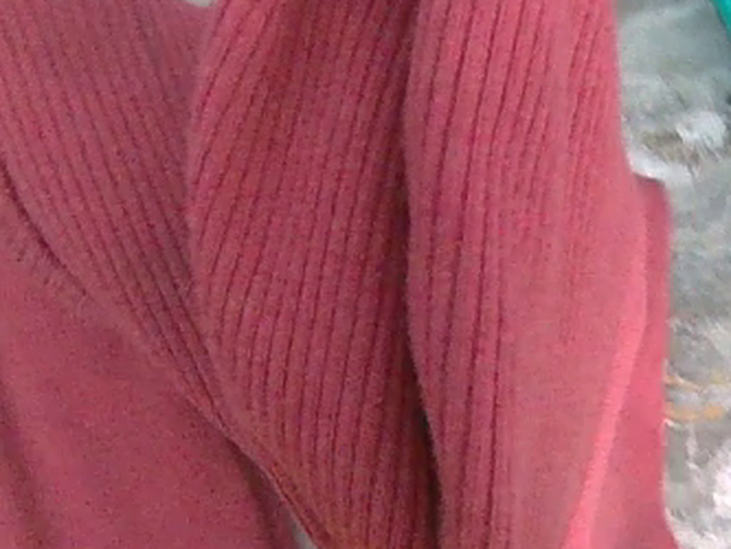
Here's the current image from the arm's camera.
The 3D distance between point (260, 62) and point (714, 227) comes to 233 millimetres.
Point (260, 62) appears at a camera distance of 68 millimetres.
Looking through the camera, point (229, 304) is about 69 millimetres away.
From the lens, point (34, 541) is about 219 millimetres away.
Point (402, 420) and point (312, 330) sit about 10 millimetres from each other.
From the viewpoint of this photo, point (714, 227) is 267 millimetres away.
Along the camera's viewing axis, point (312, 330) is 67 millimetres out.
